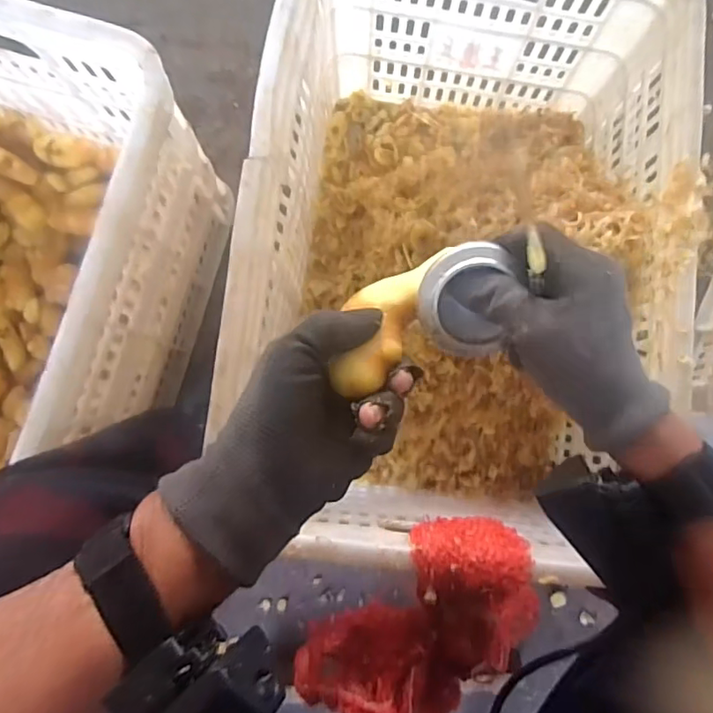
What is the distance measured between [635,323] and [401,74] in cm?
40.8

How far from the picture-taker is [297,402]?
0.879 ft

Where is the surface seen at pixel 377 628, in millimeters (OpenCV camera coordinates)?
(20, 201, 432)

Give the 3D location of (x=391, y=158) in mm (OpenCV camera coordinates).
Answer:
(49, -253, 691)

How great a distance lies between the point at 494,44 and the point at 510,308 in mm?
440

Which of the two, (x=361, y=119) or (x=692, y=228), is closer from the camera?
(x=692, y=228)

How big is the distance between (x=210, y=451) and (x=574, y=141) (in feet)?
1.928

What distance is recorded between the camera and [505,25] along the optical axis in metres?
0.541

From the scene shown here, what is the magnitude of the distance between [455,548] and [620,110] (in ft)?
1.585

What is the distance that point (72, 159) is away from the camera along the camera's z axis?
65.1 cm

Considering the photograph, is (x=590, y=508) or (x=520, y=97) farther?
(x=520, y=97)

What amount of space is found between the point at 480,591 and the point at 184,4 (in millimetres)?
795

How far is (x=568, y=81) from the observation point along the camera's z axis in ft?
2.008

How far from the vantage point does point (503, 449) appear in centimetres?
65.3

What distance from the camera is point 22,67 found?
519mm

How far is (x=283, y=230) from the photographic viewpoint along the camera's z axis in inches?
19.14

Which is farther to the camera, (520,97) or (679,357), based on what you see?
(520,97)

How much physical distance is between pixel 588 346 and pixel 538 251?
0.051 meters

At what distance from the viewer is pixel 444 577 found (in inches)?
15.59

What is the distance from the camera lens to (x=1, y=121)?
25.36 inches

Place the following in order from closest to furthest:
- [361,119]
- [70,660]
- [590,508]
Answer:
[70,660], [590,508], [361,119]

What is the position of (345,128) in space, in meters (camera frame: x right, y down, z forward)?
(-0.009, -0.297, 0.708)

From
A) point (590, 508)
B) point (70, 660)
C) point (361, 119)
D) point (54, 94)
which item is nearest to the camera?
point (70, 660)
